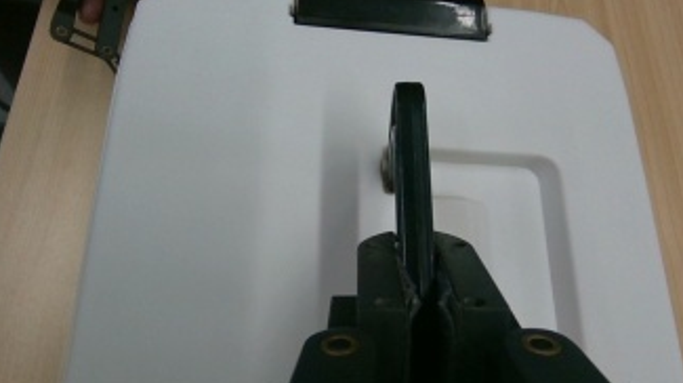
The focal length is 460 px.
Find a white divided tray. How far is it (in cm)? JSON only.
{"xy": [242, 200], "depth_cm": 14.9}
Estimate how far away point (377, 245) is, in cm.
11.1
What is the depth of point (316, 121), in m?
0.167
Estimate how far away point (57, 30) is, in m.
0.259
